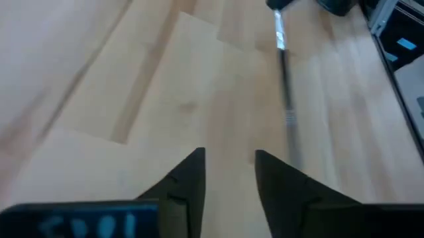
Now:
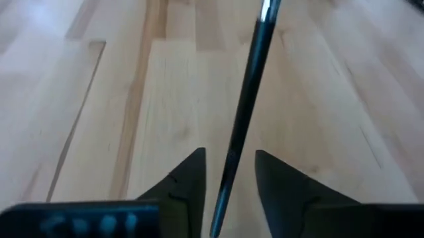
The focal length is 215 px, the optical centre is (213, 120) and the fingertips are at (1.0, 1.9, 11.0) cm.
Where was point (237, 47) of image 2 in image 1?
[251, 51]
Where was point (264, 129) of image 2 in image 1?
[257, 128]
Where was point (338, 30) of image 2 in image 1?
[332, 67]
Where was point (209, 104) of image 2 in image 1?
[217, 90]
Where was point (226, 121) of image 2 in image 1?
[229, 111]
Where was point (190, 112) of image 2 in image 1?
[199, 91]
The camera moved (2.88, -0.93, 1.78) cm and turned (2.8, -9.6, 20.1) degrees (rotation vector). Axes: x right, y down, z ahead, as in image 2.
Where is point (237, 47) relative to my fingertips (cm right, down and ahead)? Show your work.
Same point in image 1: (251, 51)
Lens distortion: small
With the camera's turn undone = (251, 51) rotated by (-2.8, 9.6, -20.1) degrees = (263, 45)
Disparity in x = 263 - 237 = 26 px
Pixels from centre = 263 - 213 = 50 px
Depth = (focal length * move right - pixels from centre * move ahead) / disparity = (215 * 2.88 - 50 * 1.78) / 26 = (619.2 - 89) / 26 = 530.2 / 26 = 20.4 cm
Right of the camera = (x - centre x) * depth / focal length = (237 - 213) * 20.4 / 215 = 2.3 cm
Down from the camera = (y - centre y) * depth / focal length = (47 - 120) * 20.4 / 215 = -6.9 cm
Offset = (right, down, depth) - fingertips = (2.3, -6.9, 20.4) - (1.0, 1.9, 11.0) = (1.3, -8.8, 9.4) cm
Would closing now pinch that exact spot? no
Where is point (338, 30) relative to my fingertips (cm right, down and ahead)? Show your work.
Same point in image 1: (332, 67)
Lens distortion: small, but there's too little parallax to triangulate reliably
Depth: about 23.5 cm
Right of the camera: about 13.8 cm
Down from the camera: about -10.1 cm
Offset = (right, down, depth) - fingertips = (13.8, -10.1, 23.5) - (1.0, 1.9, 11.0) = (12.8, -12.0, 12.5) cm
Would closing now pinch that exact spot? no
